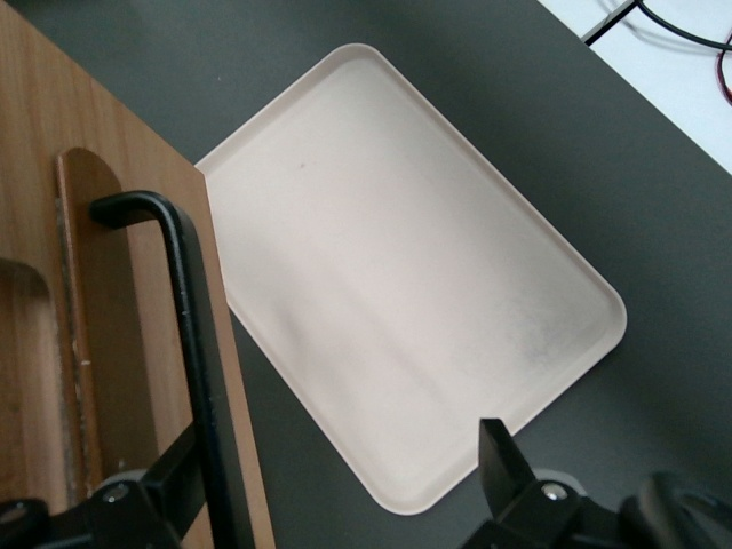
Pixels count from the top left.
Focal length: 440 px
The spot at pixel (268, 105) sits 43.8 cm from the camera.
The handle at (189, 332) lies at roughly 13.3 cm from the camera.
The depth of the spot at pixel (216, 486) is 12.1 cm.
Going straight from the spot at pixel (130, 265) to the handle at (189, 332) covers 6.1 cm.
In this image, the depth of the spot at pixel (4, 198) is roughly 13.1 cm.
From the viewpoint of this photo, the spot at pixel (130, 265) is 17.3 cm away.
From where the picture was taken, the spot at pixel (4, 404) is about 12.4 cm away.
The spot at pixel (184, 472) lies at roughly 11.7 cm from the camera.
